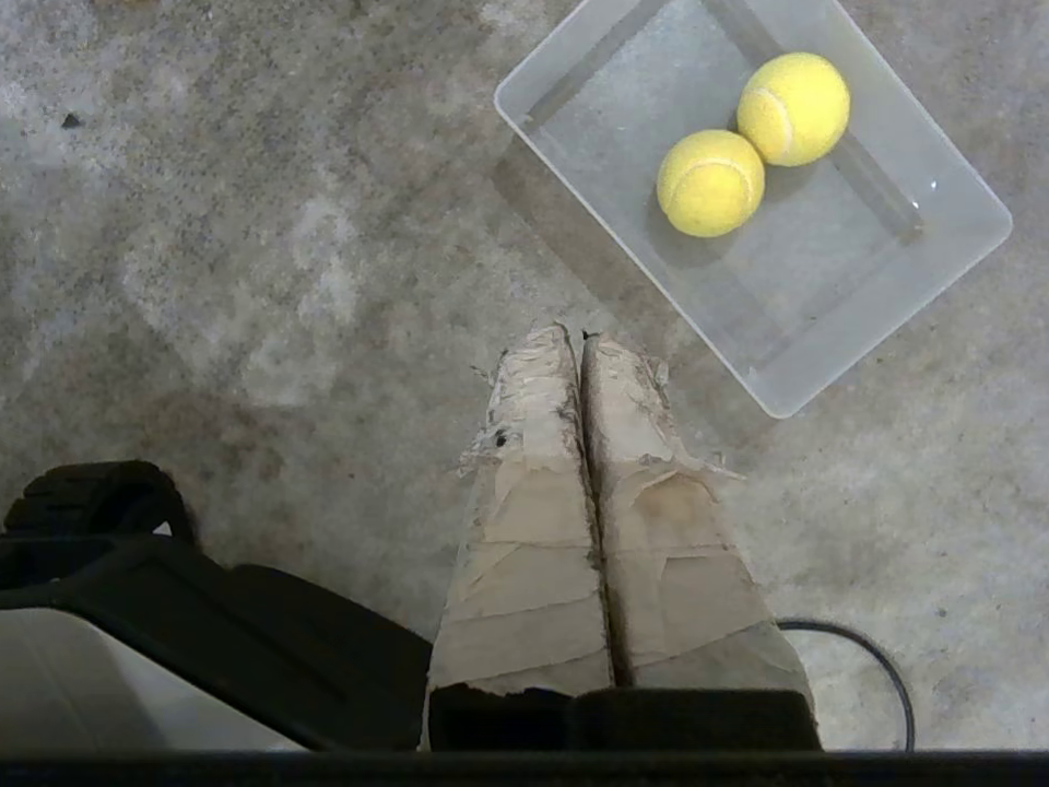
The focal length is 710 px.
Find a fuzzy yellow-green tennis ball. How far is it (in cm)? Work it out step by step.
Position in the image: (797, 102)
Edge pixels: (760, 69), (831, 148)
Span in pixels = sqrt((831 - 760)^2 + (148 - 69)^2) = 106 px
Real span ≈ 6.5 cm
Distance = focal length * real span / span in pixels = 710 * 6.5 / 106 = 43.5 cm
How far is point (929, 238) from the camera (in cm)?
47.7
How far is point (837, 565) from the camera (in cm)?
53.8
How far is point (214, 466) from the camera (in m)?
0.549
